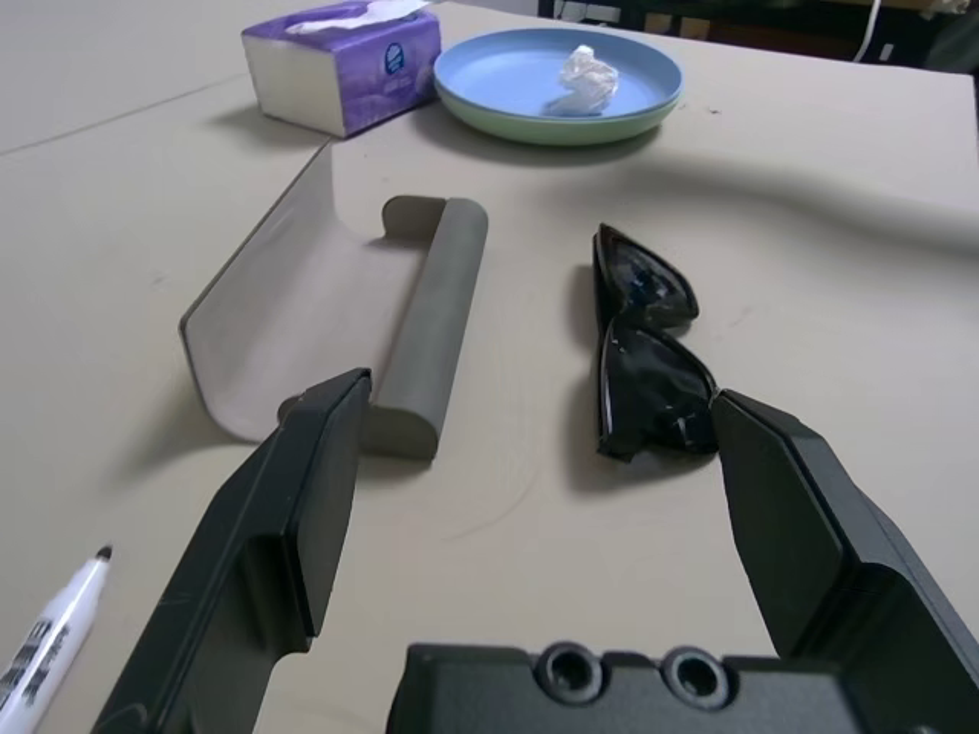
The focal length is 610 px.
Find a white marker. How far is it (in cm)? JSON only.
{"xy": [54, 641], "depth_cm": 16.4}
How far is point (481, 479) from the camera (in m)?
0.22
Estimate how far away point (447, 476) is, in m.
0.22
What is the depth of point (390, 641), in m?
0.18
